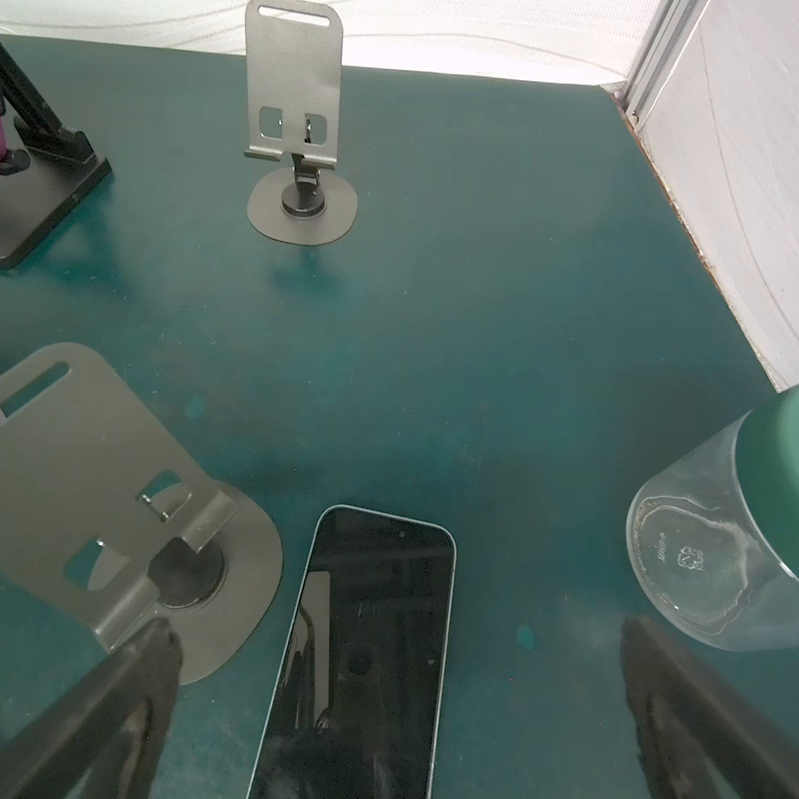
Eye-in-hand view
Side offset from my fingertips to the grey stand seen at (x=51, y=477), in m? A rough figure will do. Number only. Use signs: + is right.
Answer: -0.10
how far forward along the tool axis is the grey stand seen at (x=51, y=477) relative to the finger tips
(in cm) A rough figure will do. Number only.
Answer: 5
